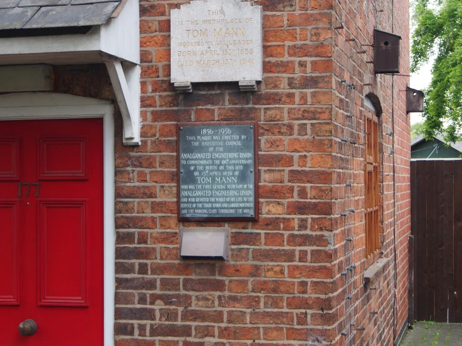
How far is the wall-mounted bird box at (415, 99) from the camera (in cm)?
928.9
